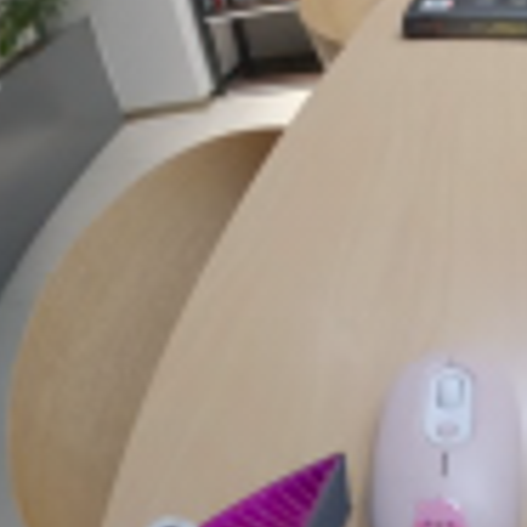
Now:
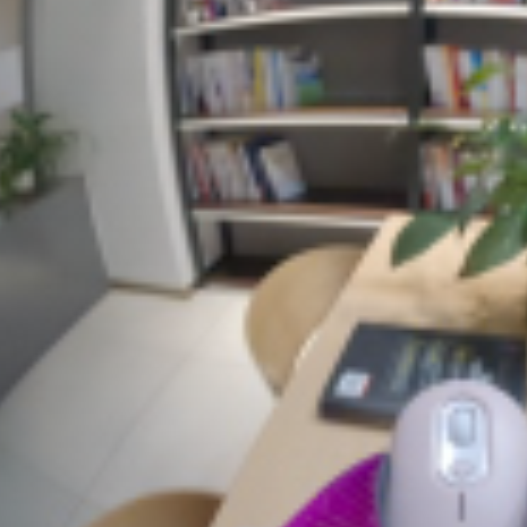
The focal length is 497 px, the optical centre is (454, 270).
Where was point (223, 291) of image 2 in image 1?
[243, 94]
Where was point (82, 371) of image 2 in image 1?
[103, 199]
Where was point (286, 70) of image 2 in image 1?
out of view
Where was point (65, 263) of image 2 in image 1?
[77, 103]
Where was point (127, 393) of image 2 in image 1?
hidden
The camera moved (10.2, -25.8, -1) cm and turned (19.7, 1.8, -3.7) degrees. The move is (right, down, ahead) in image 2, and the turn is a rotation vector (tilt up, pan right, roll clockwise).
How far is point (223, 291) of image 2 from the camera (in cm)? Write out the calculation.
In image 1: (243, 94)
Lens distortion: too large to triangulate
Depth by eye ≈ 235.0 cm
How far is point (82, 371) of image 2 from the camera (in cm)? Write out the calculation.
In image 1: (103, 199)
Lens distortion: too large to triangulate
Depth by eye ≈ 170.8 cm
